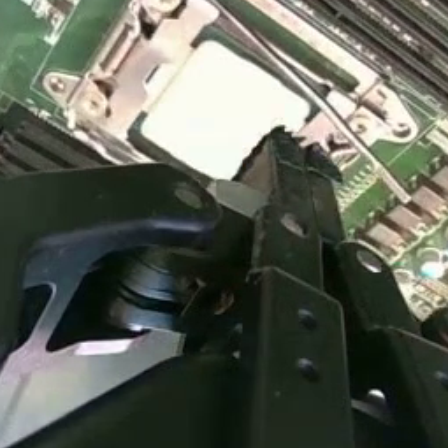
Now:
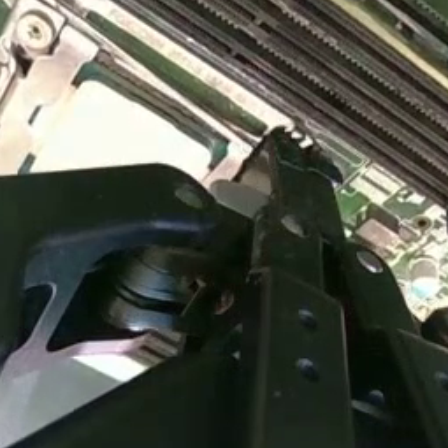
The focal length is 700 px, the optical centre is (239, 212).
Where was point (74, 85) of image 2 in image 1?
[193, 46]
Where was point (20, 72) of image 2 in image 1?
[143, 35]
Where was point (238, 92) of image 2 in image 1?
[335, 51]
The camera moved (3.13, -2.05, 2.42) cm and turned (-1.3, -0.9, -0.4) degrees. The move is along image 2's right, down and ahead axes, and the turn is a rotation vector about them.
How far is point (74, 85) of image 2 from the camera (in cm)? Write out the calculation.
Match in image 1: (193, 46)
Lens distortion: small
Without the rotation = (193, 46) rotated by (1.3, 0.9, 0.4) degrees = (205, 29)
Shift in x = 205 - 74 = 131 px
Pixels from centre = 205 - 239 = -34 px
Depth = (focal length * move right - pixels from centre * move ahead) / shift = (700 * 3.13 - (-34) * 2.42) / 131 = (2191 - (-82.28)) / 131 = 2273.28 / 131 = 17.4 cm
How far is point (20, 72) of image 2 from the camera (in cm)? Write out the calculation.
Match in image 1: (143, 35)
Lens distortion: small
Without the rotation = (143, 35) rotated by (1.3, 0.9, 0.4) degrees = (155, 18)
Shift in x = 155 - 20 = 135 px
Pixels from centre = 155 - 239 = -84 px
Depth = (focal length * move right - pixels from centre * move ahead) / shift = (700 * 3.13 - (-84) * 2.42) / 135 = (2191 - (-203.28)) / 135 = 2394.28 / 135 = 17.7 cm
